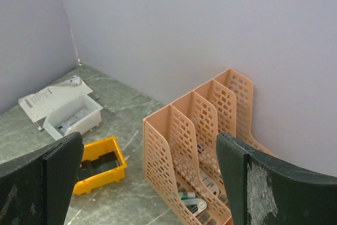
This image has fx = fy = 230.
(1) Should the TCP slide left or right to align with the peach organizer seen at x=190, y=138?
Solution: Hmm, right.
(2) What is the depth value of the peach organizer seen at x=190, y=138?
Solution: Depth: 550 millimeters.
